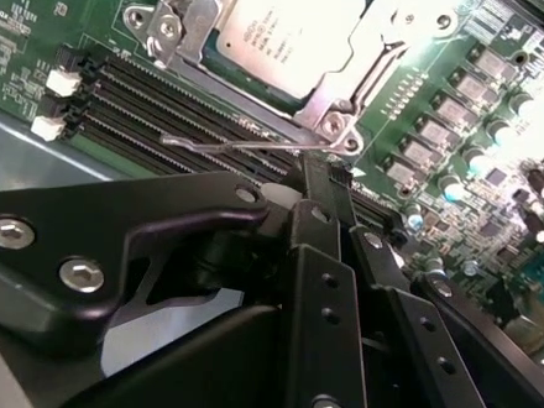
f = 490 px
Going by depth from the camera, is pixel (475, 223) the nearer one relative to pixel (297, 359)? Write 1 for yes and 0 for no.
0
Range to pixel (135, 114)? No need to be exact. Say it as you would aloud.
Twenty centimetres.
What distance separates pixel (212, 16) from the camera? No need to be exact. Say it as you would aloud.
Seventeen centimetres.
